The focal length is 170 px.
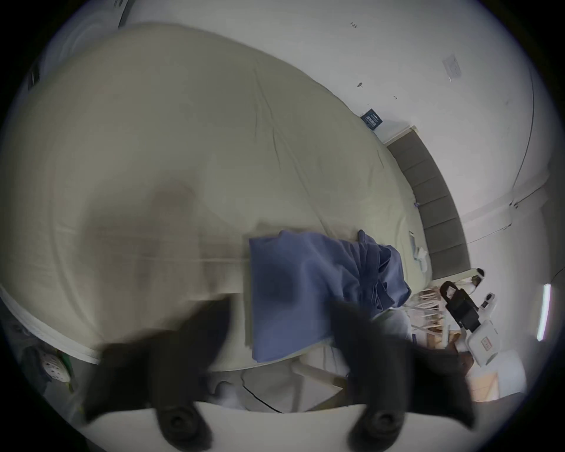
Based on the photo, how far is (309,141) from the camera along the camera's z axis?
332mm

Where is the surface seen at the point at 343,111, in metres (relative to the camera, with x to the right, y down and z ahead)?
(0.316, -0.605, 0.699)

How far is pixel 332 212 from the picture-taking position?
292 millimetres

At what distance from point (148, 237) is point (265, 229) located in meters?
0.128

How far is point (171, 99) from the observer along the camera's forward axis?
0.169 m

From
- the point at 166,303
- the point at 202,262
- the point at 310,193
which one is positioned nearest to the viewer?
the point at 166,303

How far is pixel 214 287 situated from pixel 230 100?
30.5cm

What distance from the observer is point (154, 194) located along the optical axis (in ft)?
0.435

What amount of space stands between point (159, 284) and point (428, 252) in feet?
3.927

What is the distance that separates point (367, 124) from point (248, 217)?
1.386 meters

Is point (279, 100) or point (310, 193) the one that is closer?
point (310, 193)

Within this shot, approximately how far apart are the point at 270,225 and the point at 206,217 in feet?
0.253

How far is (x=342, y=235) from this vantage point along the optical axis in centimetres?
29.1

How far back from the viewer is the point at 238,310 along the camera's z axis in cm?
14.6

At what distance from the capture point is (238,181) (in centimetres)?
19.6

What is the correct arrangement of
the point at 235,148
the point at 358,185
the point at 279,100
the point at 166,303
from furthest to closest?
1. the point at 358,185
2. the point at 279,100
3. the point at 235,148
4. the point at 166,303

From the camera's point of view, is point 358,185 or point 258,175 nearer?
point 258,175

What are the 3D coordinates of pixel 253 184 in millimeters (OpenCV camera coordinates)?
(-38, -55, 209)

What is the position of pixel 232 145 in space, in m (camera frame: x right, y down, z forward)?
(-0.070, -0.113, 0.208)

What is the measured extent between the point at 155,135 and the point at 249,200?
0.494 feet

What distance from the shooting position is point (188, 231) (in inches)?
5.68

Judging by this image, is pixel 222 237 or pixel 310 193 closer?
pixel 222 237

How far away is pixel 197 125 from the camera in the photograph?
0.608 ft
